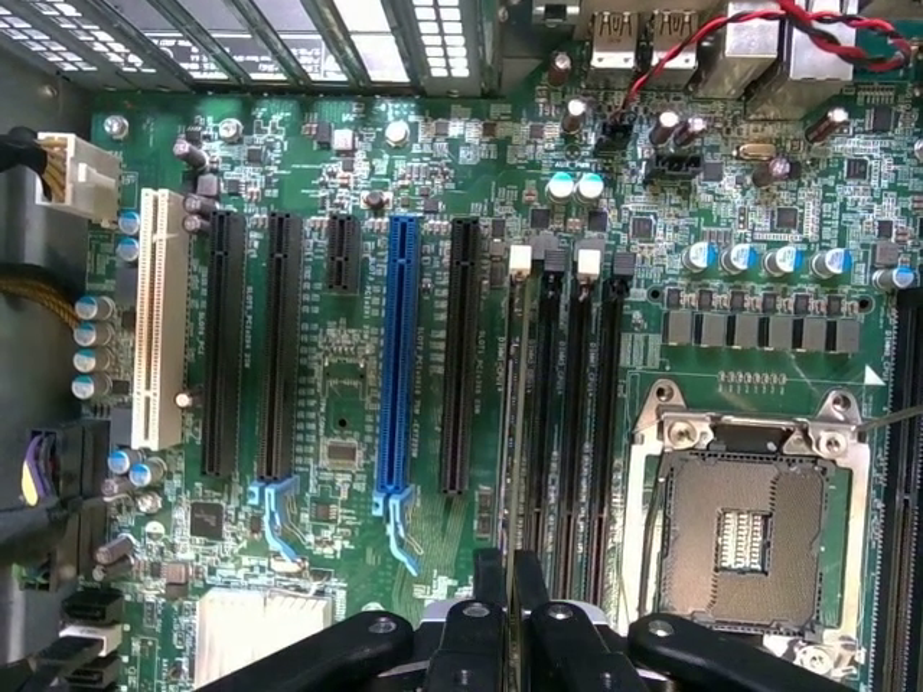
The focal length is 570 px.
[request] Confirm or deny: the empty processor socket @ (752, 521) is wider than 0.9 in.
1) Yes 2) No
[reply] 1) Yes
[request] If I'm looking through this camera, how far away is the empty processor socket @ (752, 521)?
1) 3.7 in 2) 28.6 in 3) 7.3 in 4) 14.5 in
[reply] 3) 7.3 in
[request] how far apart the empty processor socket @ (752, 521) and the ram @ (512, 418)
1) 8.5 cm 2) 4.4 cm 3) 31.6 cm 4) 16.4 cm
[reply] 1) 8.5 cm
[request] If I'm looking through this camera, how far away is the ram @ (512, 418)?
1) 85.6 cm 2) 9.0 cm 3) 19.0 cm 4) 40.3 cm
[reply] 3) 19.0 cm
